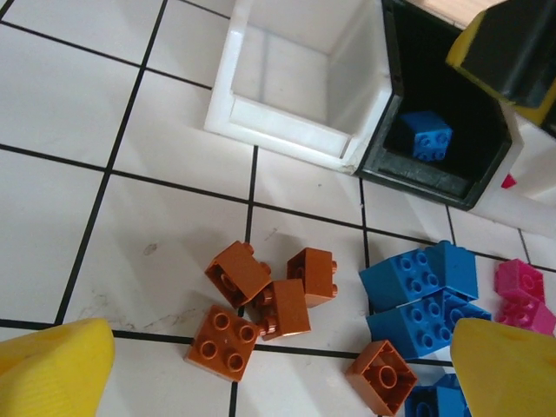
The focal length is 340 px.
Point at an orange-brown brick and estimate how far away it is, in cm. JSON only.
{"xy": [222, 347], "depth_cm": 18.7}
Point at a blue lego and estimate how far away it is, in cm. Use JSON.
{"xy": [402, 278], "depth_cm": 23.0}
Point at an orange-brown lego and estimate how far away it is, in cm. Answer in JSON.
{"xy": [380, 377], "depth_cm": 22.1}
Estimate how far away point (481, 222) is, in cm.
34.8
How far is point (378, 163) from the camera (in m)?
0.269
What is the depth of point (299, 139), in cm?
25.2
